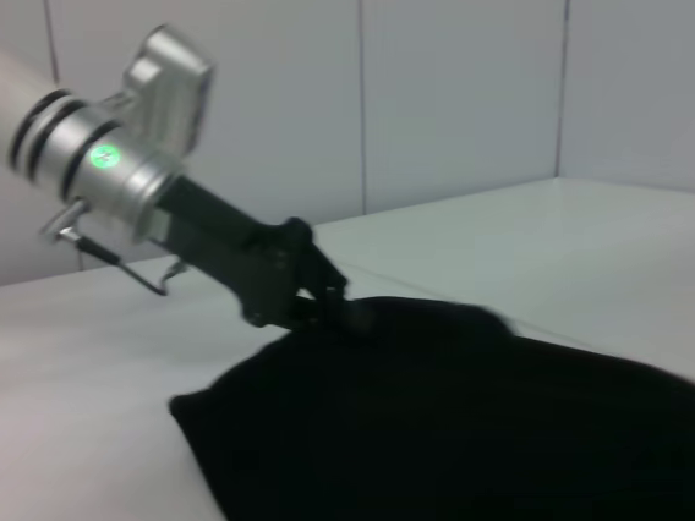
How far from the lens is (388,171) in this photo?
42.70 inches

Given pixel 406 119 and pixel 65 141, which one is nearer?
pixel 65 141

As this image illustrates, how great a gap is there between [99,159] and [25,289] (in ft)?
1.197

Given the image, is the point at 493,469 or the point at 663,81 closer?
the point at 493,469

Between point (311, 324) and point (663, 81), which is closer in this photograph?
point (311, 324)

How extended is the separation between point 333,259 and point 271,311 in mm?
343

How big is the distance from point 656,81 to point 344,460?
35.72 inches

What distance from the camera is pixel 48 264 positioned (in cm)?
85.8

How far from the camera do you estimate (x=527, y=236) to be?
895 millimetres

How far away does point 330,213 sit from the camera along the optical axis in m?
1.049

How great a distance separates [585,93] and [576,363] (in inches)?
31.88

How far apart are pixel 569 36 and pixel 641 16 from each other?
0.127 metres

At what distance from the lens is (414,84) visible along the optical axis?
1.069 m

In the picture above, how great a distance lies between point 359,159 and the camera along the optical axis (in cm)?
105.2

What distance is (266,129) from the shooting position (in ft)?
3.167

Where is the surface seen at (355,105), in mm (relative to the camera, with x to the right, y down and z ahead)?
(11, -215, 1028)

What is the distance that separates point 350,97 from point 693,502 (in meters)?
0.762

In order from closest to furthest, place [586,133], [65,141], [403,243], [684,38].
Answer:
[65,141]
[403,243]
[684,38]
[586,133]

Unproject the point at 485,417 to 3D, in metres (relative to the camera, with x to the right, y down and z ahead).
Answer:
(0.081, 0.093, 0.437)

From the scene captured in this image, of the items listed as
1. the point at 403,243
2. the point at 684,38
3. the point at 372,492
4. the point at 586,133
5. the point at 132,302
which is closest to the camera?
the point at 372,492

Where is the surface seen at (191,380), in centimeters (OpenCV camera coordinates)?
(-11.1, 8.6, 53.4)

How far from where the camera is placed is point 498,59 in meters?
1.138

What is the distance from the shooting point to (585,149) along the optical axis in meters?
1.212
